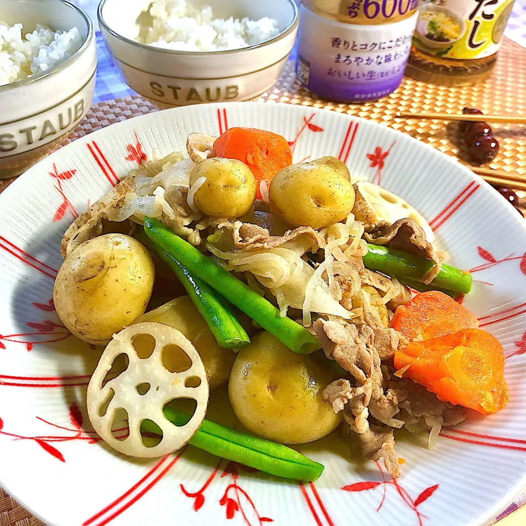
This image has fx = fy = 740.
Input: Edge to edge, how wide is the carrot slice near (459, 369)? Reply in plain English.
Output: Side to side, the width of the carrot slice near (459, 369) is about 1.1 in.
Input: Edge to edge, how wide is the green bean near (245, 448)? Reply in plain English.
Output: Side to side, the width of the green bean near (245, 448) is about 0.4 in.
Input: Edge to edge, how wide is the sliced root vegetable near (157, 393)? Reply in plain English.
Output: Side to side, the width of the sliced root vegetable near (157, 393) is about 1.9 in.
